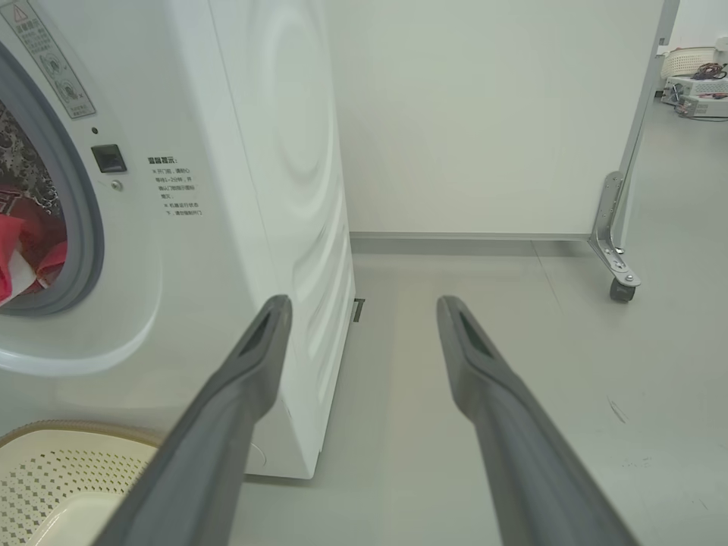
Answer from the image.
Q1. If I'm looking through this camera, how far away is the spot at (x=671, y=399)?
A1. 61.5 centimeters

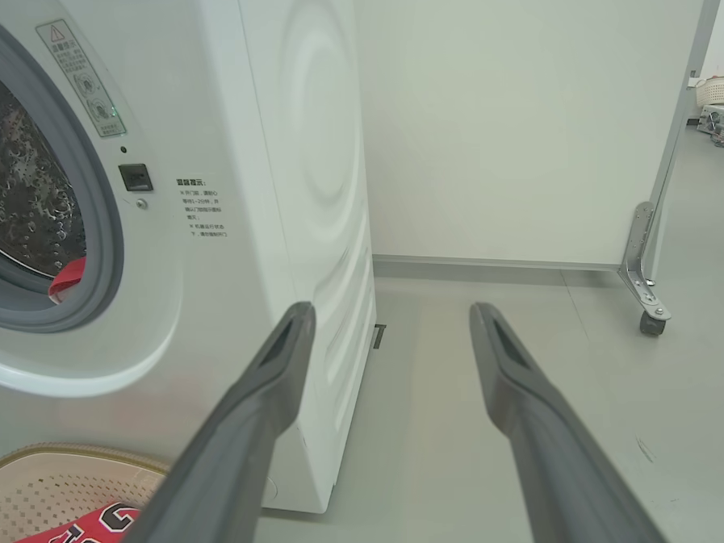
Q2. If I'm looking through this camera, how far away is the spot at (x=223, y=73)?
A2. 27.2 centimeters

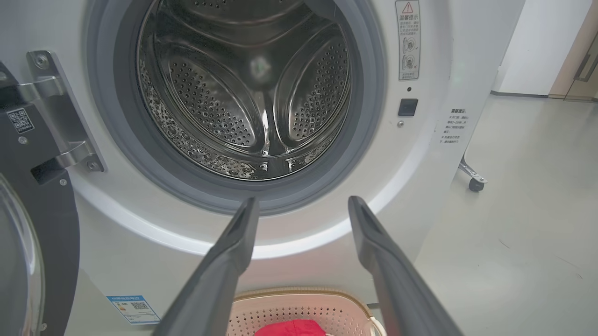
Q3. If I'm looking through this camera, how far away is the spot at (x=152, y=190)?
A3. 32.3 centimeters

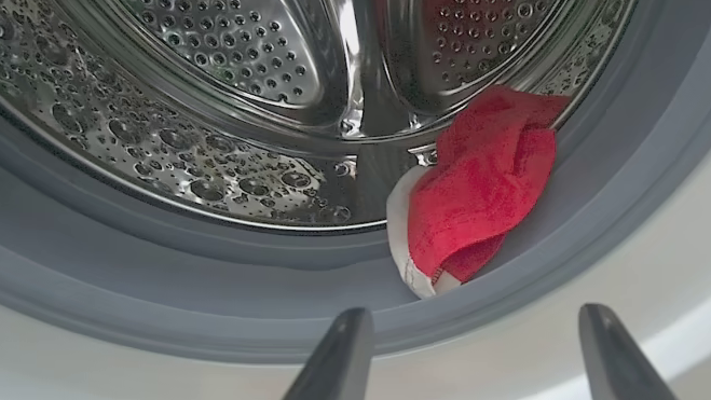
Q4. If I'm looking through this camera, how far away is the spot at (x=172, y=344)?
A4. 24.9 centimeters

